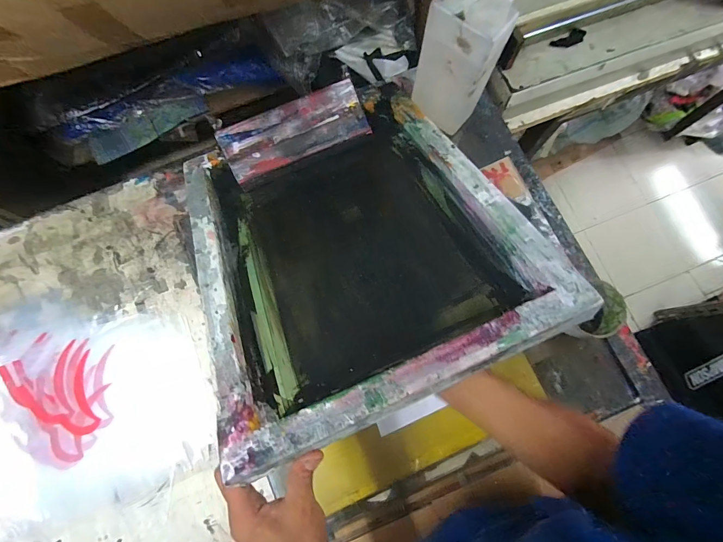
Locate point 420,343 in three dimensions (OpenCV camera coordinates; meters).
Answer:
(0.060, 0.073, 0.351)

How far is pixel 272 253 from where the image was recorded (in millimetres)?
451

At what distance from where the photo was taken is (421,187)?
1.544ft

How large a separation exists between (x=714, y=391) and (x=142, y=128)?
1953 millimetres

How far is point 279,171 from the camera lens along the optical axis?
518mm

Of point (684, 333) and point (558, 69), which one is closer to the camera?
point (558, 69)

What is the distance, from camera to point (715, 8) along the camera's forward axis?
0.612 meters

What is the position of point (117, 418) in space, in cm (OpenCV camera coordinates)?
(-35.4, 21.5, 50.5)

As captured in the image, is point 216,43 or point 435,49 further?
point 216,43

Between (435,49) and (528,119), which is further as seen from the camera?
(528,119)

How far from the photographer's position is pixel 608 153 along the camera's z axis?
1.416 m

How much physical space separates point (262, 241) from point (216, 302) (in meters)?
0.118

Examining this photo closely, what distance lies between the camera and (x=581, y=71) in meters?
0.625

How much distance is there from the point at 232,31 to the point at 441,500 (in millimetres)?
883

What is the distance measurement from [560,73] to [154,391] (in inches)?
33.35

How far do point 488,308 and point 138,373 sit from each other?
0.502 metres

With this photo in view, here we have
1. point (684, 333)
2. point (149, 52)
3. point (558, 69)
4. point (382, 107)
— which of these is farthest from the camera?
point (684, 333)

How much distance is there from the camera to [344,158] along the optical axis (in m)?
0.522

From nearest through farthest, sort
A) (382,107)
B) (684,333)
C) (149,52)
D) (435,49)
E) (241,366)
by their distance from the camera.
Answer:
(241,366) → (435,49) → (382,107) → (149,52) → (684,333)

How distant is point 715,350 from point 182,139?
177.8 centimetres

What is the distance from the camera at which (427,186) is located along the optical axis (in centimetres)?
47.0

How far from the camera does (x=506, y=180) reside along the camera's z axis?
57.0cm

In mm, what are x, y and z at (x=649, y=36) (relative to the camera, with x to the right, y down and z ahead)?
(510, -416, 615)
